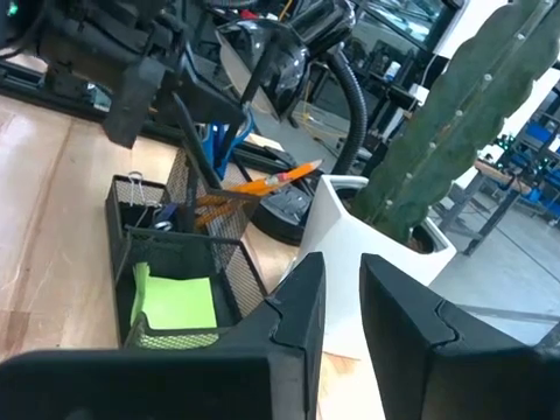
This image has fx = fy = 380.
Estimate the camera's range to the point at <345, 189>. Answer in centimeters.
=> 38.6 centimeters.
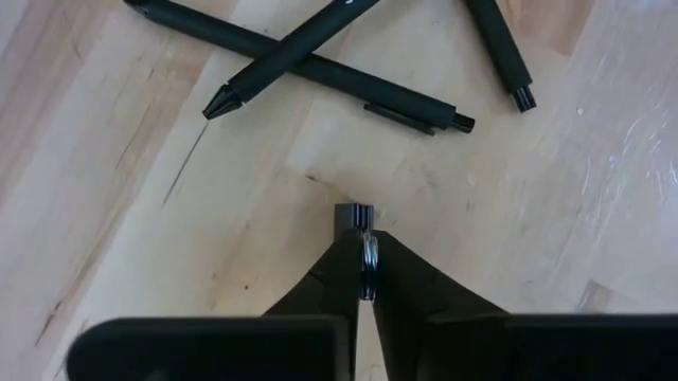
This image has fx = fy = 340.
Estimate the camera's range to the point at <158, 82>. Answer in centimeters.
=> 13.6 centimeters.
